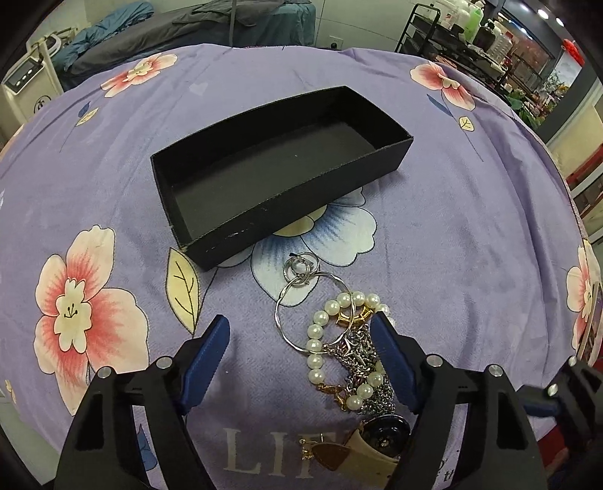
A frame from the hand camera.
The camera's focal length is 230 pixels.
From this vantage point, how far off is the purple floral cloth at <471, 245>?

Approximately 167 millimetres

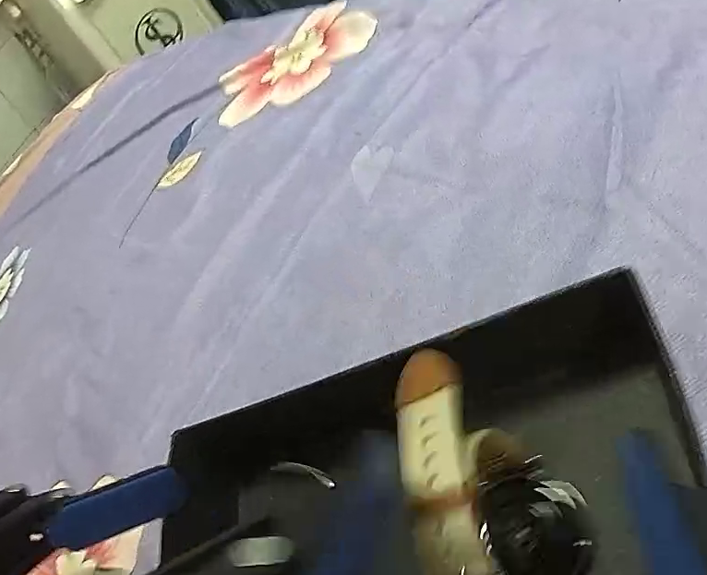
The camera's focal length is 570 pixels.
From this vantage point, how far off is the surface at <97, 299>?

Approximately 424 millimetres

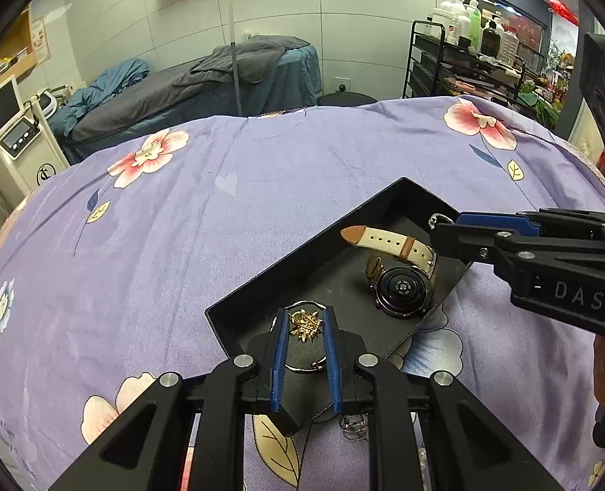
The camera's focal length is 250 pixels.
From this vantage point, how far off is the brooch at <305, 326>?

Approximately 165 millimetres

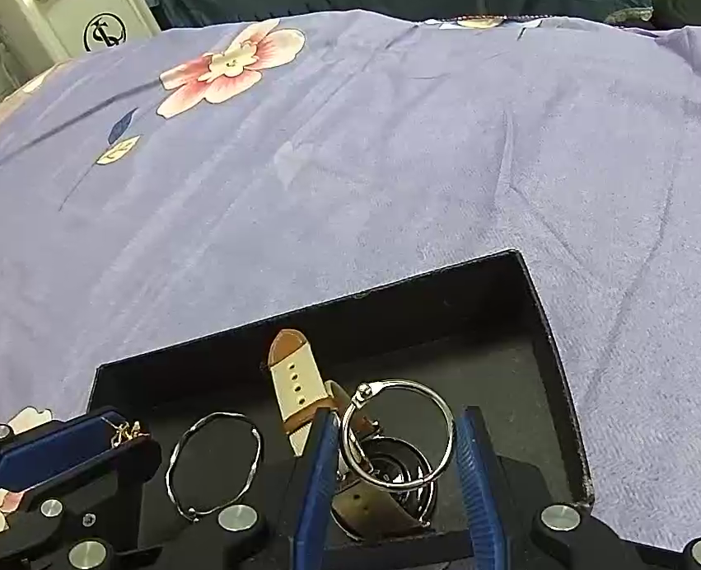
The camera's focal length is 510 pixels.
From this vantage point, how far off is the surface at <356, 122>?

Approximately 336 millimetres

